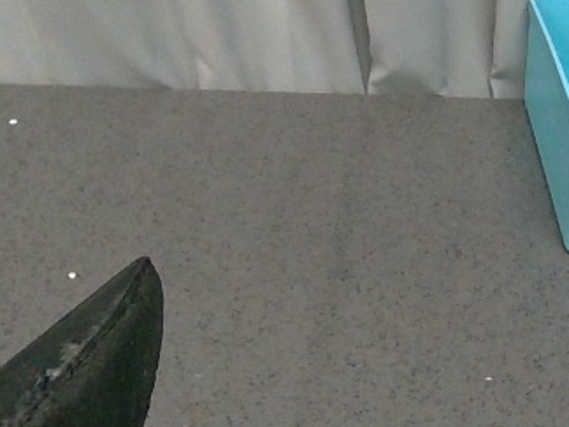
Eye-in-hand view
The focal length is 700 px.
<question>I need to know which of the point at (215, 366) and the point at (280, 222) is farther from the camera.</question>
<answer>Probably the point at (280, 222).</answer>
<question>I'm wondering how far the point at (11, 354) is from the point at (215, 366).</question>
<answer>Close to 121mm.</answer>
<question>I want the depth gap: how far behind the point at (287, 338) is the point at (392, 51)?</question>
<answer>About 176mm further away.</answer>
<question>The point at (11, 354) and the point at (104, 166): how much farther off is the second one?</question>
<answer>About 148mm further away.</answer>
